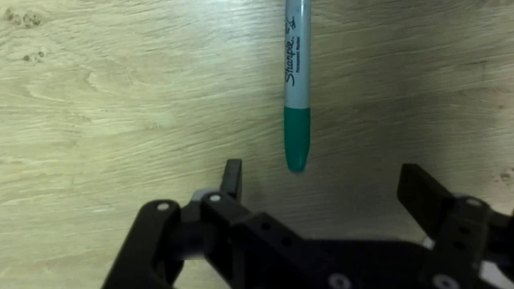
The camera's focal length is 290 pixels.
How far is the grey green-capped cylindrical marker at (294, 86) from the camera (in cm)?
20.9
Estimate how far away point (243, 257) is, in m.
0.097
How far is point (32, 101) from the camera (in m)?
0.230
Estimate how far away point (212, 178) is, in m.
0.249
